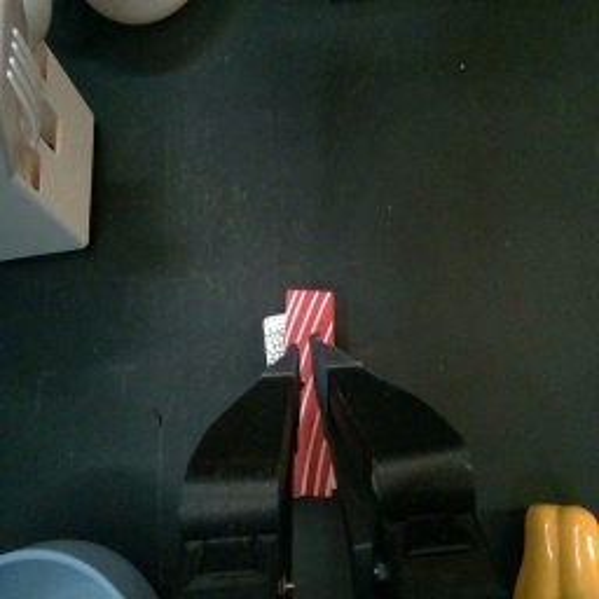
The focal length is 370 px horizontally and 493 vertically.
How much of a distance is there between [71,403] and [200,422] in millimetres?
73

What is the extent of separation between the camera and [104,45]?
24.2 cm

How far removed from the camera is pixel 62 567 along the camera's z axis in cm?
15.4

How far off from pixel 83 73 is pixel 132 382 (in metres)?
0.158

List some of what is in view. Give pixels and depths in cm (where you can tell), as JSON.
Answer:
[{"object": "desk", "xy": [188, 235], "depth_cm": 21.7}, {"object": "salmon", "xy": [312, 317]}]

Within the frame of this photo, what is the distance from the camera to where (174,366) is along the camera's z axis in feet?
0.665

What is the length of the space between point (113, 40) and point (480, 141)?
9.58 inches

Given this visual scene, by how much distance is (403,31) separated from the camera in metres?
0.239

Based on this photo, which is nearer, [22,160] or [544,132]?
[22,160]

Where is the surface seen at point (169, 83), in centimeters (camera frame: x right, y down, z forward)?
(-8.5, -10.7, 23.6)

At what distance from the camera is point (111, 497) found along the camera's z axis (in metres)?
0.191

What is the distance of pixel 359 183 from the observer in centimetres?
22.0

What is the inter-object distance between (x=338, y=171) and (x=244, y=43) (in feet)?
0.305

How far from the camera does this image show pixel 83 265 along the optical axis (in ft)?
0.704

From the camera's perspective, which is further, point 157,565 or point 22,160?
point 157,565

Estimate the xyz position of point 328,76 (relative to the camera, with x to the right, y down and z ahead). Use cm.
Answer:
(1.8, -10.9, 23.4)

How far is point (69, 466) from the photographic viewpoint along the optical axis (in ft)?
0.637

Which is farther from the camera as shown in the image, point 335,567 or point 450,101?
point 450,101
